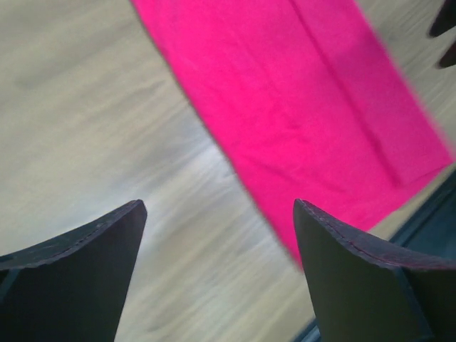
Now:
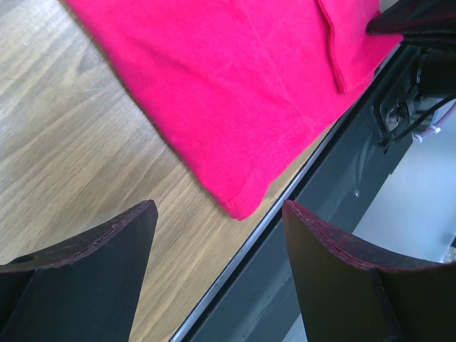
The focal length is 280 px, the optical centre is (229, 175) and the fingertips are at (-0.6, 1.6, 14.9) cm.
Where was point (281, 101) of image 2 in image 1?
[340, 190]
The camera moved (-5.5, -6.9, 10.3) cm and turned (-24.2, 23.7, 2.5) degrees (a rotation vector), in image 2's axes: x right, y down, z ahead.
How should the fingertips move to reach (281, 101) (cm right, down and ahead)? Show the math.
Same point in image 1: (340, 190)
Lens distortion: small
Corrected for the turn = (340, 190) rotated by (24.2, -23.7, -2.5) degrees = (218, 66)
Parallax in x = 218 − 281 = -63 px
Pixels from centre = 218 − 229 = -11 px
Depth = (focal length × move right − pixels from centre × move ahead) / parallax = (280 × (-5.5) − (-11) × 10.3) / (-63) = (-1540 − (-113.3)) / (-63) = -1426.7 / (-63) = 22.6 cm
Right of the camera = (x − centre x) × depth / focal length = (281 − 229) × 22.6 / 280 = 4.2 cm
Down from the camera = (y − centre y) × depth / focal length = (101 − 175) × 22.6 / 280 = -6.0 cm
Offset = (right, down, depth) − fingertips = (4.2, -6.0, 22.6) − (-0.6, 1.6, 14.9) = (4.8, -7.6, 7.7) cm
Would the fingertips close on that exact spot? no
